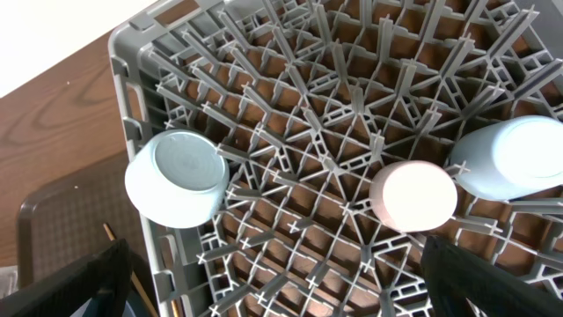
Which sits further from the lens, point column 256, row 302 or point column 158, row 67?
point column 158, row 67
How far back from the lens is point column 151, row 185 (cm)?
roughly 28.6 centimeters
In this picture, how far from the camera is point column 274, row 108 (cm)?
roughly 38.7 centimeters
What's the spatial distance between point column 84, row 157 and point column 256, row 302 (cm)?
roughly 38.4 centimeters
